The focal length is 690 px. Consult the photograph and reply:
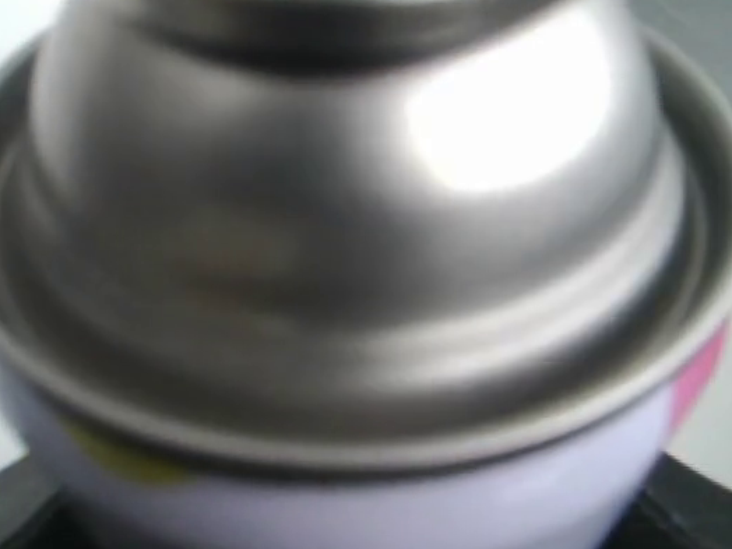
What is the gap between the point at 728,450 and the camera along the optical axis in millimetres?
475

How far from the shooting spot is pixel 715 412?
18.83 inches

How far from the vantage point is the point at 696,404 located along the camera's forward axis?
0.472m

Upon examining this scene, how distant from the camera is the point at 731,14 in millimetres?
725

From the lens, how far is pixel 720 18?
73.5cm
